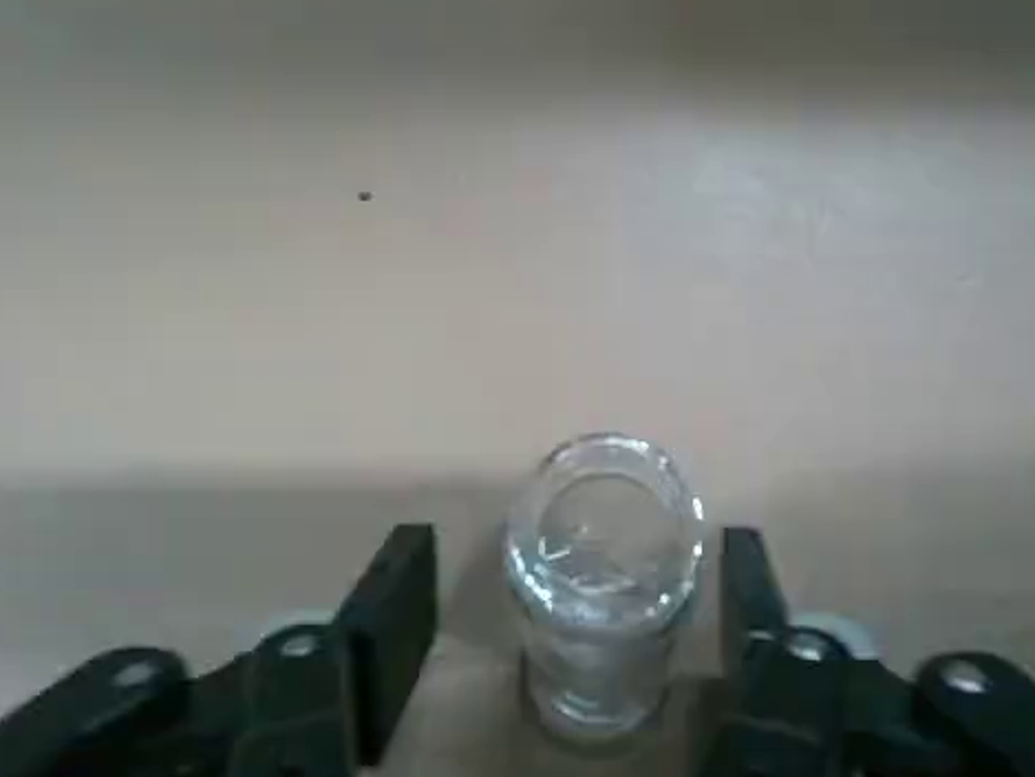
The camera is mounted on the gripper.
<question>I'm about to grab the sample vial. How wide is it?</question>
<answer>27 mm</answer>
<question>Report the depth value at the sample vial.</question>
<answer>122 mm</answer>
